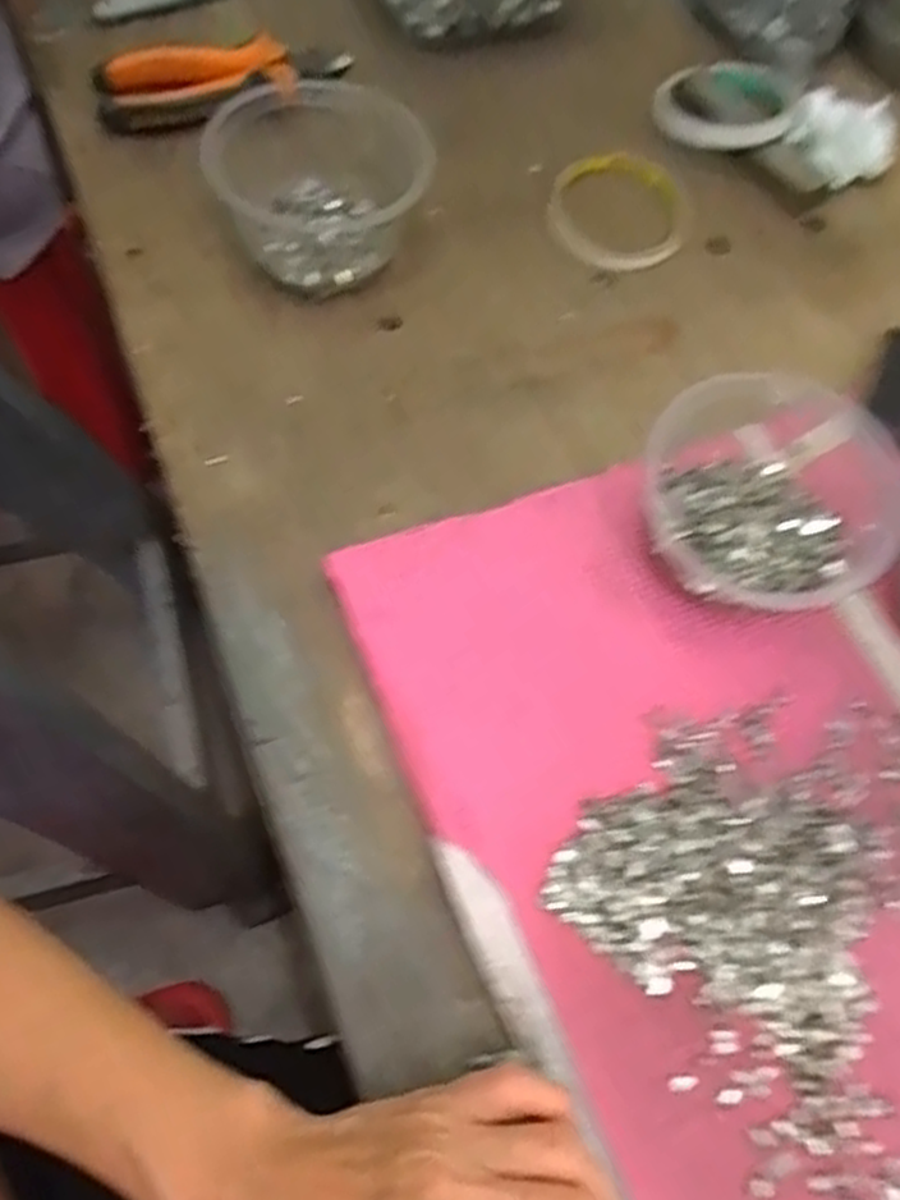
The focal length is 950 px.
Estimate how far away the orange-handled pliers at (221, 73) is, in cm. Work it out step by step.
Edges: (98, 101), (352, 57)
Real size across the view ≈ 15.7 cm
Size in the image = √((352 − 98)² + (101 − 57)²) = 258 px
Distance = focal length × real size ÷ size in the image = 950 × 15.7 ÷ 258 = 57.8 cm
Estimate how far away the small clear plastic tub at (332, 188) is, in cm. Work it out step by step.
Edges: (199, 164), (436, 164)
Real size across the view ≈ 12.9 cm
Size in the image = 436 − 199 = 237 px
Distance = focal length × real size ÷ size in the image = 950 × 12.9 ÷ 237 = 51.7 cm
